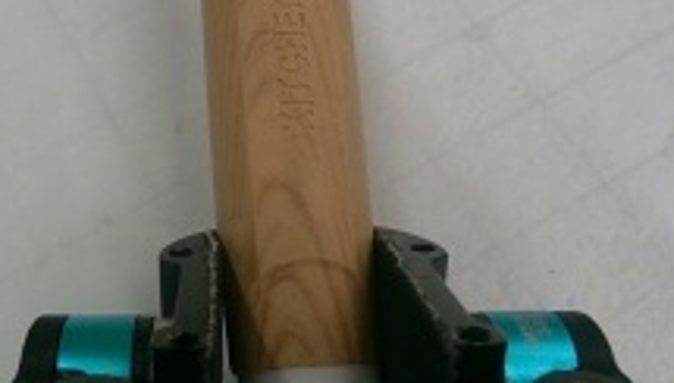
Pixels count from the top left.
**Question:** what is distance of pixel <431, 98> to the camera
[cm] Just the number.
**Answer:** 14

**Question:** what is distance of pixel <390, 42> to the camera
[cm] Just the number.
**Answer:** 14

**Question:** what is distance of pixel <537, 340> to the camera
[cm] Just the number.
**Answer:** 8

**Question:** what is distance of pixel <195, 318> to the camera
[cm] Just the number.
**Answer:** 7

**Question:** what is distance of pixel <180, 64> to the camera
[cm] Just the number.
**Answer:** 14

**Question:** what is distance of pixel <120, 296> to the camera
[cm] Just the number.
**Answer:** 12

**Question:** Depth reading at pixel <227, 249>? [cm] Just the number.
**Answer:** 10

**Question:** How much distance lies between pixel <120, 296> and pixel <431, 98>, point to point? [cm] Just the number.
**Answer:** 7

